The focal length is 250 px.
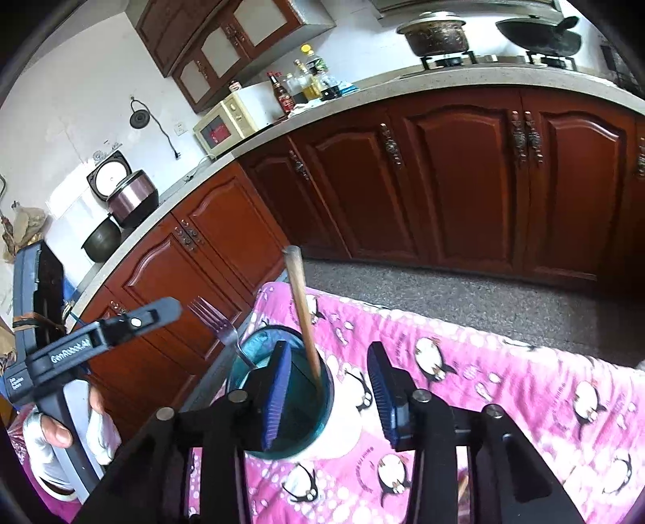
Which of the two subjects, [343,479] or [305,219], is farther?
[305,219]

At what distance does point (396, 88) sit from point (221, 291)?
111.9 cm

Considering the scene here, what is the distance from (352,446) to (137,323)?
259 mm

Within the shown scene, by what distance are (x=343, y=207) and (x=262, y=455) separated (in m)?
0.968

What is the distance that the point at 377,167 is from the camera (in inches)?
30.28

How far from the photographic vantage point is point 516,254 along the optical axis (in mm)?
691

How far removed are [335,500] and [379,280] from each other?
3.414 ft

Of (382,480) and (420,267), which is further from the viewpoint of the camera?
(420,267)

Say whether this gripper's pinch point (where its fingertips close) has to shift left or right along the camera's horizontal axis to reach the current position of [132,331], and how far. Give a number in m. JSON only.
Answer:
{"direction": "left", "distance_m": 0.134}

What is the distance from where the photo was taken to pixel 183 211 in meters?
0.940

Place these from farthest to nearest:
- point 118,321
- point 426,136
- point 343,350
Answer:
point 426,136, point 343,350, point 118,321

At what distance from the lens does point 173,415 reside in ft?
0.223

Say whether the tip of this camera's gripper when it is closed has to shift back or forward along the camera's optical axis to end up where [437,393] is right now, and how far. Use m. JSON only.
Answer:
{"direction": "forward", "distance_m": 0.102}

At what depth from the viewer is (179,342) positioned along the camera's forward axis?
3.331 ft

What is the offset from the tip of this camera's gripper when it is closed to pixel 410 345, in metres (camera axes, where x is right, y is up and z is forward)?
(0.095, -0.029, 0.133)

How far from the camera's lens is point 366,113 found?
0.619 m

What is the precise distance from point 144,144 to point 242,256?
104.8 centimetres

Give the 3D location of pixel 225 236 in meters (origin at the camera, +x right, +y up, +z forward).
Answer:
(-0.484, 0.240, 1.121)

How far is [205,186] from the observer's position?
0.997 meters

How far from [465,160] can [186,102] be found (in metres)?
1.771

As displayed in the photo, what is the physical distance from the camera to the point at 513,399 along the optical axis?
0.571 feet

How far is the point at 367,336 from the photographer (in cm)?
30.2

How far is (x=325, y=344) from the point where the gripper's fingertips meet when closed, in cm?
21.8

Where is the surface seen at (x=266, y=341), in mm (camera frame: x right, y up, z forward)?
(-60, -55, 243)

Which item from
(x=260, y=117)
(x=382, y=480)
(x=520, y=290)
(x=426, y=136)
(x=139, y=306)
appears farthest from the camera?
(x=260, y=117)

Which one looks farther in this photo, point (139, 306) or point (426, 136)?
point (139, 306)

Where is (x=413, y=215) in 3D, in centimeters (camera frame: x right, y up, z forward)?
(32.5, 26.0, 84.7)
